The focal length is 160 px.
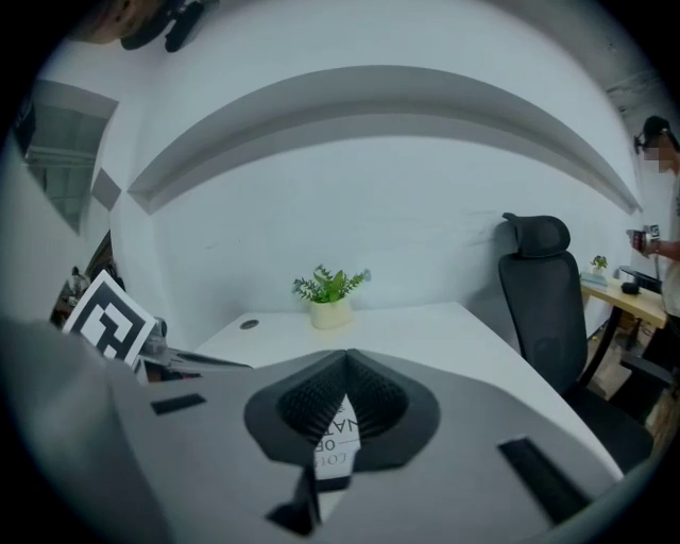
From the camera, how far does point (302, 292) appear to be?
1.521 ft

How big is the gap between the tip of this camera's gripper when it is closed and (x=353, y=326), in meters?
0.353

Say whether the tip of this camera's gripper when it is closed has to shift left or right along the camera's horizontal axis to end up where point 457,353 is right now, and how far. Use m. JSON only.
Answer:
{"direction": "right", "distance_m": 0.245}

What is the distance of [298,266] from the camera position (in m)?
0.544

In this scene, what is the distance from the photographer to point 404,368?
0.078 metres

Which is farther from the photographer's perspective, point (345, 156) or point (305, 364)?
point (345, 156)

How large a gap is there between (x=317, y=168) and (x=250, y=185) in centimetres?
25.9

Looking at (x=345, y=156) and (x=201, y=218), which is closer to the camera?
(x=345, y=156)

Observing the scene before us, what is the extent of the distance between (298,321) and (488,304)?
0.724m

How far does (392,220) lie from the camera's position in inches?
19.08

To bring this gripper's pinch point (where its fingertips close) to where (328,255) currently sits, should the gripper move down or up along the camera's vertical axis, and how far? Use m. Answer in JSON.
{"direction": "up", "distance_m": 0.099}

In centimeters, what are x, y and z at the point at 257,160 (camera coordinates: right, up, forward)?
(-31.4, 39.7, 48.0)

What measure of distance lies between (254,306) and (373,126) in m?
0.798

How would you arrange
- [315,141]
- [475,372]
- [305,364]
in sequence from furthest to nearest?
[315,141] > [475,372] > [305,364]

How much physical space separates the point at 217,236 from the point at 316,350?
0.595 m

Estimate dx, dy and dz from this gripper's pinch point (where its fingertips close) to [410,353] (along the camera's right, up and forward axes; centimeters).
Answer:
(15.0, -12.6, 19.8)

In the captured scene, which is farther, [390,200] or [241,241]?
[241,241]

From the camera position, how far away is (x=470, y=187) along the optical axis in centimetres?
43.1

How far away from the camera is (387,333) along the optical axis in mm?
390

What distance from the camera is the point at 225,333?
1.450ft

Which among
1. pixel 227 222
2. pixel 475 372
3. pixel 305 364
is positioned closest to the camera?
pixel 305 364

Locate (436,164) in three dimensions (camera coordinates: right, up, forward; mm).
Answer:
(306, 348, 430)

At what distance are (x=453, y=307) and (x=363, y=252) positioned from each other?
346 millimetres

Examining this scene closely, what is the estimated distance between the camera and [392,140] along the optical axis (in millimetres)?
429

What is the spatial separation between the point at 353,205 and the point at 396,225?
15.3 cm

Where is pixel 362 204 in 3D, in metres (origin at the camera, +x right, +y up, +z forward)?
(0.061, 0.205, 0.484)

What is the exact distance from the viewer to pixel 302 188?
489 mm
